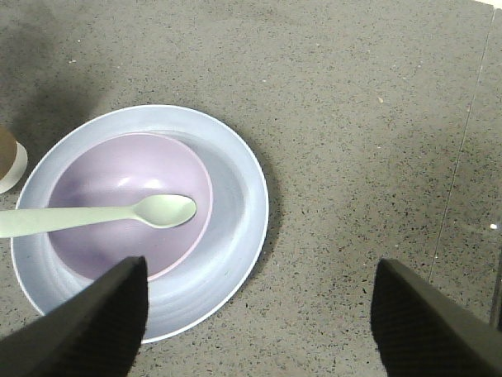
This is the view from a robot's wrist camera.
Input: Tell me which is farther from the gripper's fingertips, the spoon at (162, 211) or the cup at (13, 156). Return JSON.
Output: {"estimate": "cup"}
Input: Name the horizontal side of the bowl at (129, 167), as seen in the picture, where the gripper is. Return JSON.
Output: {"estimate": "right"}
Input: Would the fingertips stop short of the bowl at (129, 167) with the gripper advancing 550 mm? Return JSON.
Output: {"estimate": false}
